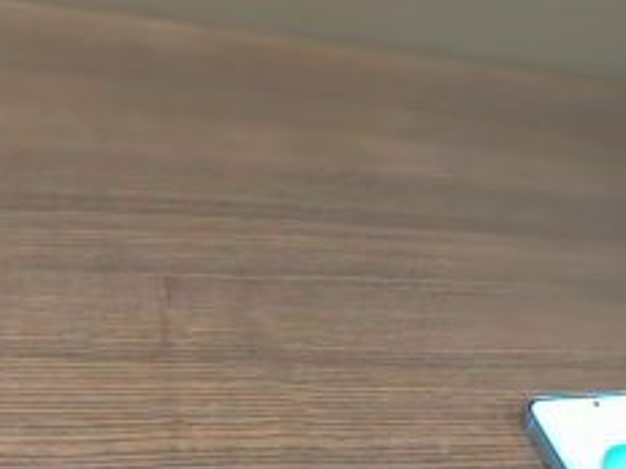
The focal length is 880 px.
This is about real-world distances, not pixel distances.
Prompt: How long would a straight line from pixel [445, 424] to pixel [242, 456] be? Roughly is fine.
Response: About 88 mm.

Prompt: Please determine whether pixel [115, 107] is closer to the camera than pixel [445, 424].
Response: No

Prompt: Which is closer to the camera if you compare pixel [348, 36] and pixel [242, 456]?
Response: pixel [242, 456]

Prompt: depth check: pixel [220, 359] beyond pixel [407, 158]?
Response: No

Prompt: Camera-to-pixel [616, 120] range? Roughly is fine.
Response: Somewhere near 668 mm.

